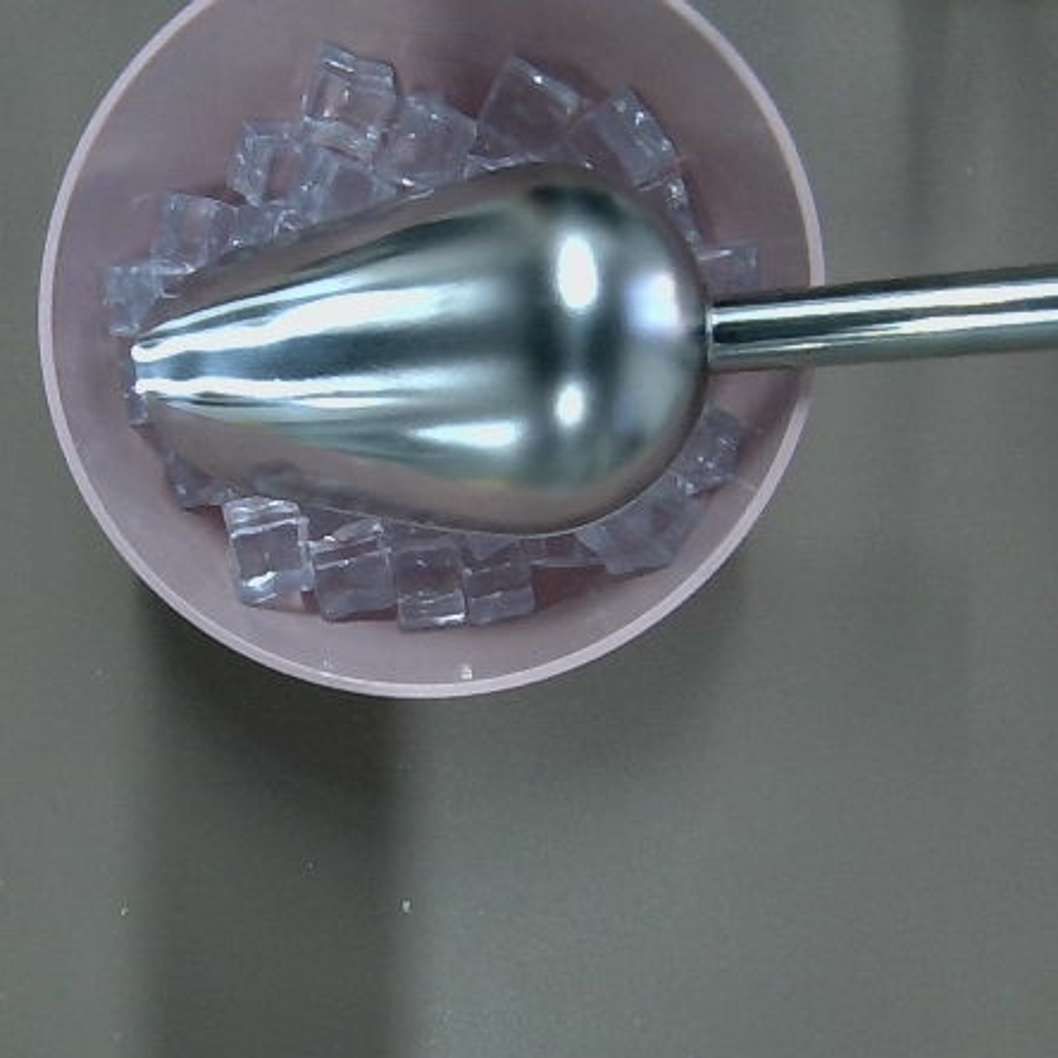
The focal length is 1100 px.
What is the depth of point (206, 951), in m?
0.380
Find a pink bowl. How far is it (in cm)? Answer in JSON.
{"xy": [225, 65], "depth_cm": 30.5}
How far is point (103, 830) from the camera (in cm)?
38.5
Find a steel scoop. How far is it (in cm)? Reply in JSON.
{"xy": [480, 356], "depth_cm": 26.3}
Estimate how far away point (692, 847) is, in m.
0.363
